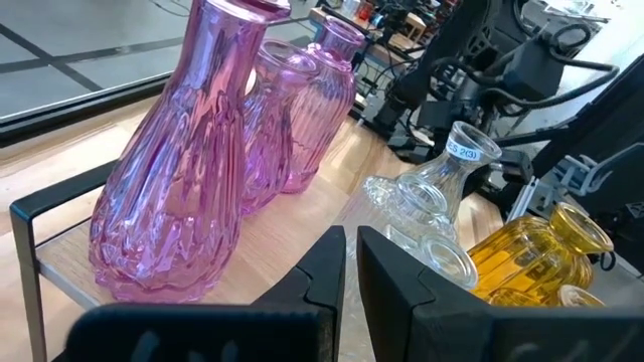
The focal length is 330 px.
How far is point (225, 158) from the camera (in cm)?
13.3
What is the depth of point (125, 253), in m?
0.14
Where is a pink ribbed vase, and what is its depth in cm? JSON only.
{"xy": [285, 65], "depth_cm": 17.4}
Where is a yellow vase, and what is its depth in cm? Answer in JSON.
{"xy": [530, 259], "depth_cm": 19.4}
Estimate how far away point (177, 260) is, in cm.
14.4
